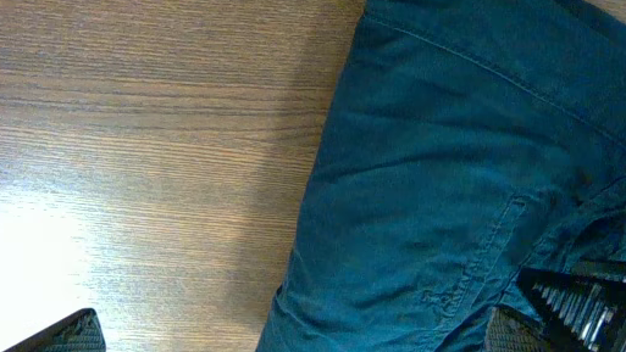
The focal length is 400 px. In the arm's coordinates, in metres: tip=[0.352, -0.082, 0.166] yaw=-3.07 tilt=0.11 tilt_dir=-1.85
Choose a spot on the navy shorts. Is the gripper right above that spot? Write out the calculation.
Navy shorts: pixel (500, 160)
Spot straight below the gripper: (285, 147)
Gap right in the image: about 0.133 m
Gap up in the image: about -0.001 m
Image right, in the arm's axes = (cos(yaw), sin(yaw)) = (cos(-3.07), sin(-3.07)) = (-0.997, -0.072)
Image up, in the arm's axes = (-sin(yaw), cos(yaw)) = (0.072, -0.997)
Move = gap right * image right + gap up * image up = 0.133 * (-0.997, -0.072) + (-0.001) * (0.072, -0.997) = (-0.133, -0.009) m
Target = tip + move = (0.352, -0.082) + (-0.133, -0.009) = (0.219, -0.091) m
Distance to move = sqrt((-0.133)^2 + (-0.009)^2) = 0.133 m
Lined up (within 0.02 m)? 0.133 >= 0.02, so no
